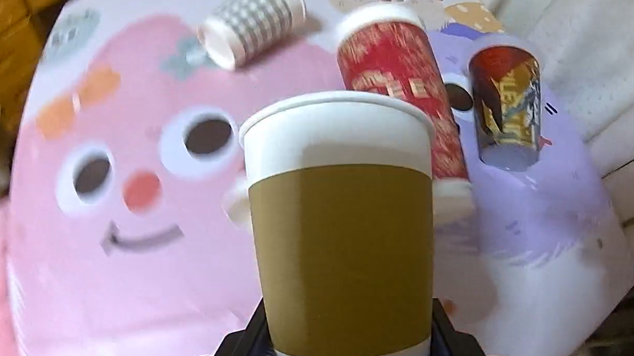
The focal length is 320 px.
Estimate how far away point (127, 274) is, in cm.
19.6
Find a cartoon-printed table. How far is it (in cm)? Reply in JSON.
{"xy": [101, 263], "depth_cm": 19.2}
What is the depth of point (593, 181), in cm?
34.9
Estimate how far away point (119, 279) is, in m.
0.193
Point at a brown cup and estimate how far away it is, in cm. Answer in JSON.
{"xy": [342, 242], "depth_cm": 8.5}
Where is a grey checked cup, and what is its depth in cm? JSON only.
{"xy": [252, 25], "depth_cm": 25.0}
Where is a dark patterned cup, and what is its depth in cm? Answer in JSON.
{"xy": [506, 108], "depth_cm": 26.1}
